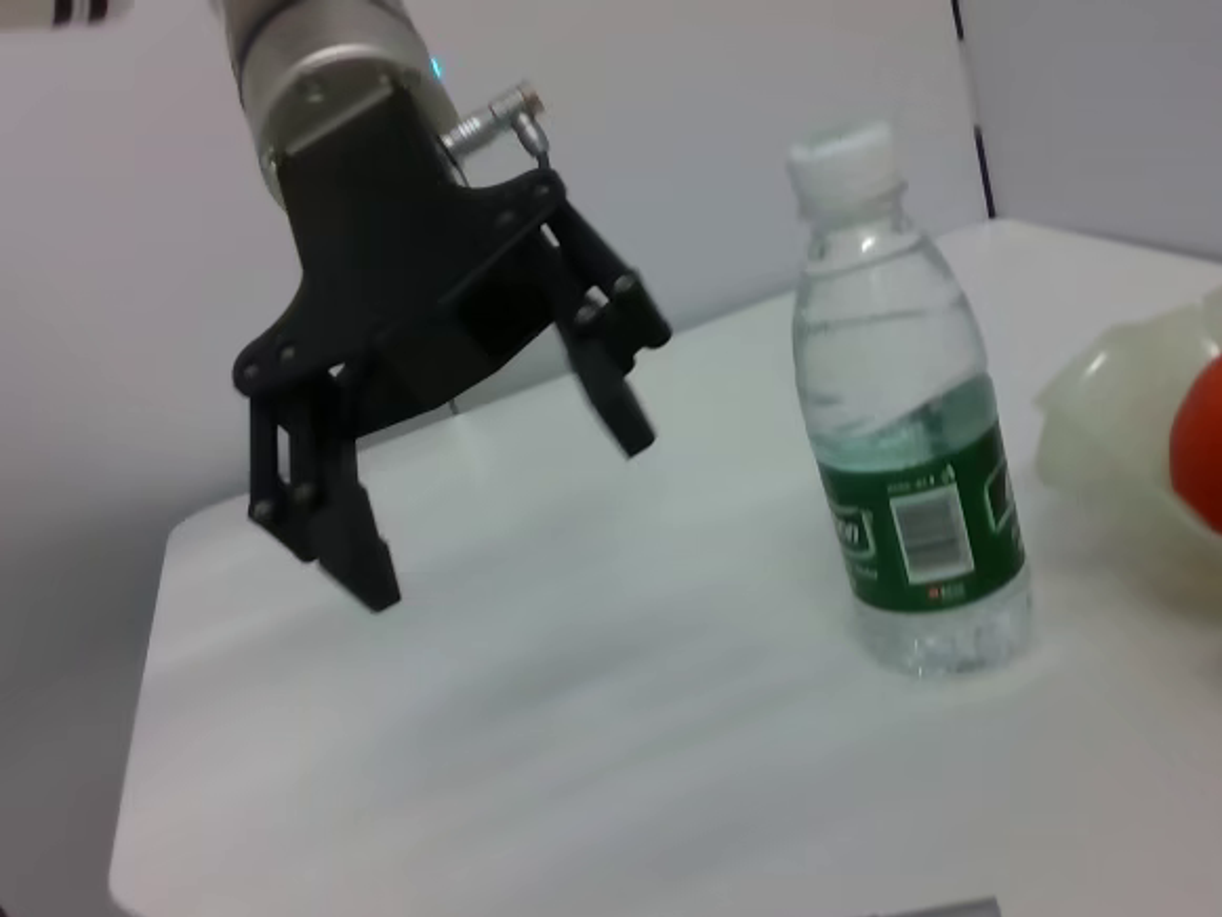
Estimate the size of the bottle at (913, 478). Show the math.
Physical size ≈ 17.5 cm
Endpoints: (842, 132), (954, 672)
Size in the image = sqrt((954 - 842)^2 + (672 - 132)^2) = 551 px
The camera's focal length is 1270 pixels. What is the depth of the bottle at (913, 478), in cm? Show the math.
Distance = focal length * physical size / size in the image = 1270 * 17.5 / 551 = 40.3 cm
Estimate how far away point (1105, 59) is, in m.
0.73
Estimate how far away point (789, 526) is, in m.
0.56
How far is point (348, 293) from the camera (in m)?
0.32
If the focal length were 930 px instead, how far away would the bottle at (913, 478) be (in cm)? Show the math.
Distance = focal length * physical size / size in the image = 930 * 17.5 / 551 = 29.5 cm
